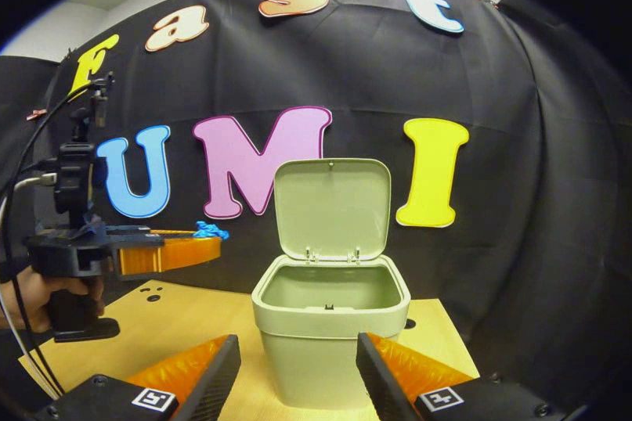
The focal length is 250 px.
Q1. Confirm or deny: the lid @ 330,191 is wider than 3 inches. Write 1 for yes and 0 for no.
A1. 1

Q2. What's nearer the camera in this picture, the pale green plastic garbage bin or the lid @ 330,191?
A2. the lid

